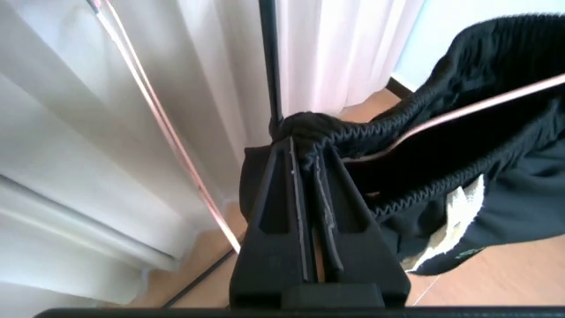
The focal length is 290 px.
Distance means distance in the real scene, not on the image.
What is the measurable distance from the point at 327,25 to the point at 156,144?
63.8cm

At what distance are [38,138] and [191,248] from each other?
89.6cm

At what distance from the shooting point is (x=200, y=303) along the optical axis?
1201 millimetres

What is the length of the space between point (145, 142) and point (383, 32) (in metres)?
1.042

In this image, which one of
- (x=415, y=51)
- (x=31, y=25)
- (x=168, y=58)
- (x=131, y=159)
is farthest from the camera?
(x=415, y=51)

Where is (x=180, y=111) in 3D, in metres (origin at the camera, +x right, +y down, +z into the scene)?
(-0.284, -0.142, 0.811)

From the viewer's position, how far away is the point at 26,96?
0.503 meters

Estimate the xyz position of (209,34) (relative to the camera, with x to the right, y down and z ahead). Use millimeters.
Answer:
(-162, -289, 650)

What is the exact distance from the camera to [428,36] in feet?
4.348

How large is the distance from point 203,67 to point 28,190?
1.499 ft

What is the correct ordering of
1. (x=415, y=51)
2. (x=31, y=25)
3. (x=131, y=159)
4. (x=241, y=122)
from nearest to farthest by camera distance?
(x=31, y=25) → (x=131, y=159) → (x=241, y=122) → (x=415, y=51)

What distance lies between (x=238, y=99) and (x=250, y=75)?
119 mm

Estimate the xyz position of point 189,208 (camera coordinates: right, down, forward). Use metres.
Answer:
(-0.363, 0.186, 1.140)

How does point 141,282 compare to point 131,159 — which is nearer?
point 131,159

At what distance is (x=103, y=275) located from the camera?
3.334 feet

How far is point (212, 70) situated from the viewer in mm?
715

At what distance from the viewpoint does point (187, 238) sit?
4.274 ft

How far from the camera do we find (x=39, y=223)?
0.683 m

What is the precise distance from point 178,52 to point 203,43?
5.7cm

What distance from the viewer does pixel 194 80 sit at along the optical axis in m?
0.700

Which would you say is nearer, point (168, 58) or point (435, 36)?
point (168, 58)

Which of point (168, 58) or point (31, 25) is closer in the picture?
point (31, 25)

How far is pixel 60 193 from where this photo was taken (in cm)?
66.3
